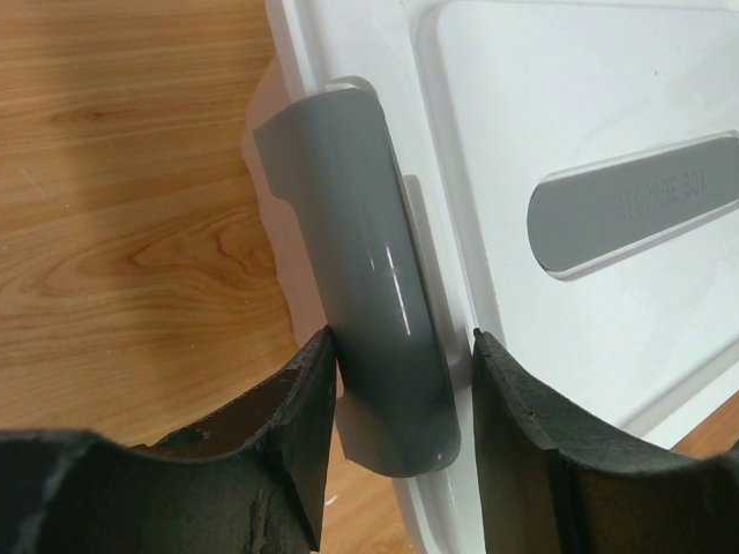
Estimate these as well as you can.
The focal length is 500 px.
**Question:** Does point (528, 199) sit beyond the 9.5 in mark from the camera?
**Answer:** no

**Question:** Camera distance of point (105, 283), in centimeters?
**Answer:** 23.9 cm

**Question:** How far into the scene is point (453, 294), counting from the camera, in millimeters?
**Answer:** 138 mm

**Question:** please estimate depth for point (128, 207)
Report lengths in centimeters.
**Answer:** 24.4 cm

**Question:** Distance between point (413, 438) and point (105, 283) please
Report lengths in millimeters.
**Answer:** 175 mm

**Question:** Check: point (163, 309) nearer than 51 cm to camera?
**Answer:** yes

